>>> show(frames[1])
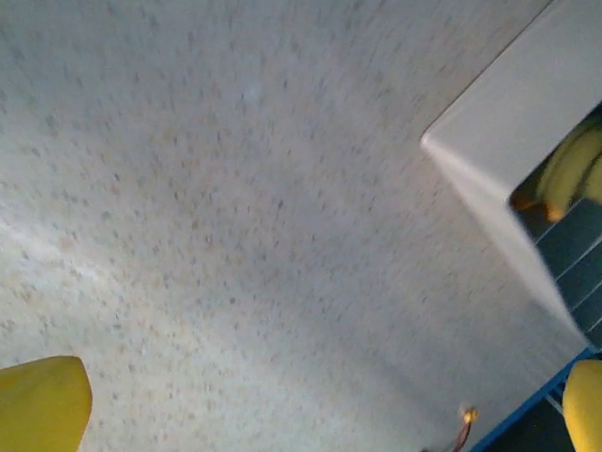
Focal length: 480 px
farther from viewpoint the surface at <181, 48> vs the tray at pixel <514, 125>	the tray at pixel <514, 125>
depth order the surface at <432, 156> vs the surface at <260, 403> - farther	the surface at <260, 403>
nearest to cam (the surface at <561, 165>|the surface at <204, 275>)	the surface at <561, 165>
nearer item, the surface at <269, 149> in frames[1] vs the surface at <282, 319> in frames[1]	the surface at <269, 149> in frames[1]
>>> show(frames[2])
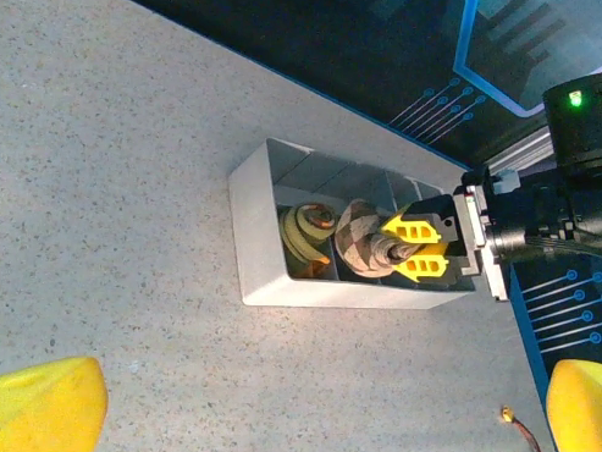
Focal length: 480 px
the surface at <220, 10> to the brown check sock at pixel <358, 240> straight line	377 mm
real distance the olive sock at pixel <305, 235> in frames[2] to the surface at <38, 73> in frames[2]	292 mm
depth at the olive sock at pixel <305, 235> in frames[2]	441 mm
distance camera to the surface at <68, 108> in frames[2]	451 mm
